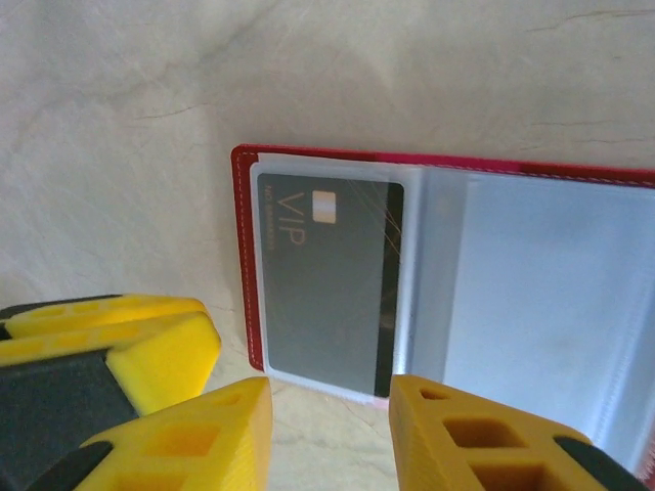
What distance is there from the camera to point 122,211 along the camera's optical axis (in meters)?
0.201

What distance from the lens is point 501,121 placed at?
120 mm

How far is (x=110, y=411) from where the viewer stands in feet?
0.345

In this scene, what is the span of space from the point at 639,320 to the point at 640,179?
0.040 metres

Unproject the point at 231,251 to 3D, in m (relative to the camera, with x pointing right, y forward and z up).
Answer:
(-0.041, 0.179, -0.002)

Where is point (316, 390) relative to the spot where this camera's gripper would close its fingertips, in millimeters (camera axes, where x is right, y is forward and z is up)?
(-4, 92, -31)

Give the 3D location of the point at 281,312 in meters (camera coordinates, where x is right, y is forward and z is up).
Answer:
(-0.017, 0.162, -0.026)

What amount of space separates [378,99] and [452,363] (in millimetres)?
94

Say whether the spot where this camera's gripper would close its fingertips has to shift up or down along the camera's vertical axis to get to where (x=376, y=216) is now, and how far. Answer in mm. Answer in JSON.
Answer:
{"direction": "up", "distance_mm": 45}

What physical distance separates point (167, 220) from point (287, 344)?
0.082m

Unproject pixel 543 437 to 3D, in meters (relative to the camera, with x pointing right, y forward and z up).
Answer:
(0.035, 0.063, -0.030)

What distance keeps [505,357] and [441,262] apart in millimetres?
38

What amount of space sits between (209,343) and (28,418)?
0.170ft

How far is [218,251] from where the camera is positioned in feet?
0.598

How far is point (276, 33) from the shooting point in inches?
5.51

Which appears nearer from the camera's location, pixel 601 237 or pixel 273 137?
pixel 601 237

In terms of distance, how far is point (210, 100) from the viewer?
0.160 meters

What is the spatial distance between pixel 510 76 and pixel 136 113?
15.0cm

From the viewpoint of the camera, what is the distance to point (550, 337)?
12.4 cm

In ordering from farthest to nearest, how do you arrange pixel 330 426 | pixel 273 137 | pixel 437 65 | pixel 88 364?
pixel 330 426
pixel 273 137
pixel 437 65
pixel 88 364

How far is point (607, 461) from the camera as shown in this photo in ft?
0.186

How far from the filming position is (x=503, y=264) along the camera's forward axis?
12.3cm

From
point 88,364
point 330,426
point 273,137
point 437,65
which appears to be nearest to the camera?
point 88,364

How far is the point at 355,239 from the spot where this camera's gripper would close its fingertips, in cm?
6.1

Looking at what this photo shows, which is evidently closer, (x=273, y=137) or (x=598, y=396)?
(x=598, y=396)

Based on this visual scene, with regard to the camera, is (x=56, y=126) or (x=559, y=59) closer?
(x=559, y=59)

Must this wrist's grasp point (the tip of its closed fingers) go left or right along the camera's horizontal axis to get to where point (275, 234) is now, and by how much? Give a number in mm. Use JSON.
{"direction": "left", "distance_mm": 19}
